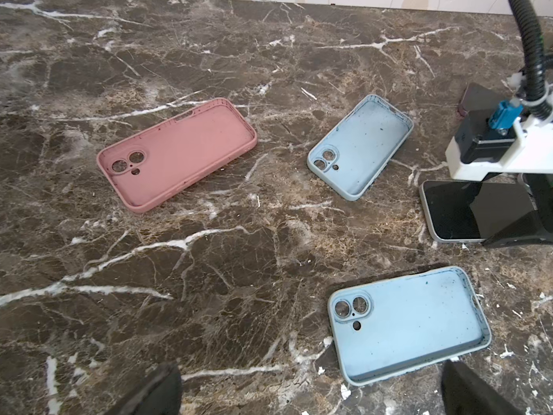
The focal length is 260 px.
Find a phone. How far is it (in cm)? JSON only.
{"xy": [468, 210], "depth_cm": 30.6}
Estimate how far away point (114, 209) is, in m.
0.25
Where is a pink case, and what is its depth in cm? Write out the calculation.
Position in the image: (186, 146)
Edge pixels: (113, 187), (238, 112)
Size in pixels = √((238 − 113)² + (187 − 112)²) = 146 px
Real size ≈ 15.0 cm
Depth = focal length × real size ÷ size in pixels = 260 × 15.0 ÷ 146 = 26.7 cm
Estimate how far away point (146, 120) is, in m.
0.29
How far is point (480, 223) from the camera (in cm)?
30.1
